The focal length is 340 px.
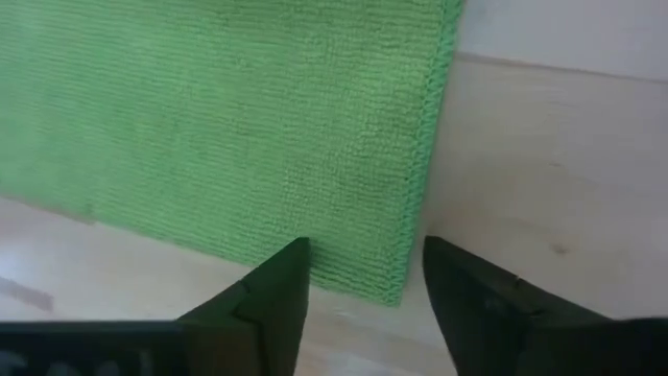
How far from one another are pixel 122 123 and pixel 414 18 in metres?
0.110

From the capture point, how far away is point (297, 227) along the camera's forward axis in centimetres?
11.6

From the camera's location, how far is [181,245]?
132mm

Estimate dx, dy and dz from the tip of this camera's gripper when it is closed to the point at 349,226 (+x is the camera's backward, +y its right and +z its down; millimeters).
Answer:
(-2, -6, -6)

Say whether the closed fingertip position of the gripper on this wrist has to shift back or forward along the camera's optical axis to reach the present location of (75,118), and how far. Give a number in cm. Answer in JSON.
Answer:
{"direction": "forward", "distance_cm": 2.3}

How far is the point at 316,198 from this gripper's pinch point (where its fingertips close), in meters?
0.023

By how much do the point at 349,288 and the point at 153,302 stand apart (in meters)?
0.086

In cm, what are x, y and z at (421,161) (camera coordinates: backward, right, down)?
(-10.1, 2.6, -0.8)

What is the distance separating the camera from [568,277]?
97mm

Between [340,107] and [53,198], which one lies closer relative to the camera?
[340,107]

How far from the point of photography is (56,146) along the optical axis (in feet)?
0.453

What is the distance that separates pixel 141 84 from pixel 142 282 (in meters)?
0.081

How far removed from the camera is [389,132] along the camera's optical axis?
102 millimetres

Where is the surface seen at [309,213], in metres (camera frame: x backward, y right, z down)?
(-0.114, -0.008, 0.008)

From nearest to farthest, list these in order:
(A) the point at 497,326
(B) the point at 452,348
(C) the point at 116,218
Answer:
(A) the point at 497,326 < (B) the point at 452,348 < (C) the point at 116,218

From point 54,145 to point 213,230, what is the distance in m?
0.079

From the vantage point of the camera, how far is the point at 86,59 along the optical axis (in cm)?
12.5

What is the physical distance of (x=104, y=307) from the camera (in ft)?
0.496

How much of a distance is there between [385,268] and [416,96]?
0.055 m

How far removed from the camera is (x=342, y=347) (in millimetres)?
122

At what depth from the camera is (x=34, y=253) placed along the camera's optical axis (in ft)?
0.510

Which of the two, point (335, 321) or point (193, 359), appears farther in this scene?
point (335, 321)

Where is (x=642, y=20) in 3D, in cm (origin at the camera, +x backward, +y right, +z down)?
(-8.1, 7.4, -4.1)

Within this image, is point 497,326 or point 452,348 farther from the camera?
point 452,348

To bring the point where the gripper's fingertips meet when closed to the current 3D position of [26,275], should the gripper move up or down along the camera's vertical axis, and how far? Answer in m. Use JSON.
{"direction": "down", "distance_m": 0.023}

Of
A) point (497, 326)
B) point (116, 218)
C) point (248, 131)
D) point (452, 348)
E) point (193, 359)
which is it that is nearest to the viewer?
point (193, 359)

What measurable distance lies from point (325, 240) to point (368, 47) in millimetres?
62
